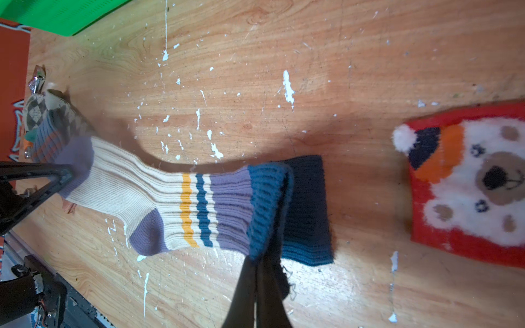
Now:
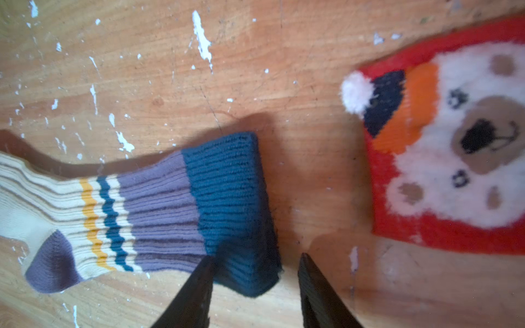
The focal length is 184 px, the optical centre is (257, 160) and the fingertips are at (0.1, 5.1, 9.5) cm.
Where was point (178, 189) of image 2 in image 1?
[246, 195]
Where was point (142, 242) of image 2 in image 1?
[223, 226]
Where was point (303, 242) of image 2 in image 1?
[352, 243]
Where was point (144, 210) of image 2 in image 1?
[225, 204]
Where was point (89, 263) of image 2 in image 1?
[177, 236]
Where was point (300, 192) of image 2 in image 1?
[353, 204]
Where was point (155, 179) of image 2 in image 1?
[233, 183]
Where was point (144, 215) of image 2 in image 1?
[225, 207]
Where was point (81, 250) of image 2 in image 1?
[172, 226]
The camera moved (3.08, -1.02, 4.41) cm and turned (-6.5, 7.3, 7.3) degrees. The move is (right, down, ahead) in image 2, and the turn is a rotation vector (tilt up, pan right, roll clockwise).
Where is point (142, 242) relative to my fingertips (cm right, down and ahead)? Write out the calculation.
Match in image 1: (223, 226)
Lens distortion: small
With the camera's turn undone = (223, 226) rotated by (6.5, -7.3, -7.3) degrees = (207, 210)
Shift in x = 207 − 142 = 65 px
Pixels from centre = 207 − 257 = -50 px
Depth = (focal length × move right − pixels from centre × move ahead) / shift = (184 × 3.08 − (-50) × 4.41) / 65 = (566.72 − (-220.5)) / 65 = 787.22 / 65 = 12.1 cm
Right of the camera ≈ -7.5 cm
Down from the camera ≈ 5.0 cm
Offset = (right, down, depth) − fingertips = (-7.5, 5.0, 12.1) − (0.1, 5.1, 9.5) = (-7.6, -0.1, 2.6) cm
If I closed now, would that point be between the fingertips? no
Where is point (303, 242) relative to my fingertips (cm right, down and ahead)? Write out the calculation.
Match in image 1: (352, 243)
Lens distortion: small
With the camera's turn undone = (352, 243) rotated by (6.5, -7.3, -7.3) degrees = (329, 205)
Shift in y = 205 − 242 = -37 px
Pixels from centre = 205 − 160 = 45 px
Depth = (focal length × move down − pixels from centre × move ahead) / shift = (184 × (-1.02) − 45 × 4.41) / (-37) = (-187.68 − 198.45) / (-37) = -386.13 / (-37) = 10.4 cm
Right of the camera ≈ 2.6 cm
Down from the camera ≈ 4.3 cm
Offset = (right, down, depth) − fingertips = (2.6, 4.3, 10.4) − (0.1, 5.1, 9.5) = (2.5, -0.8, 0.9) cm
If I closed now, would that point be between the fingertips? maybe
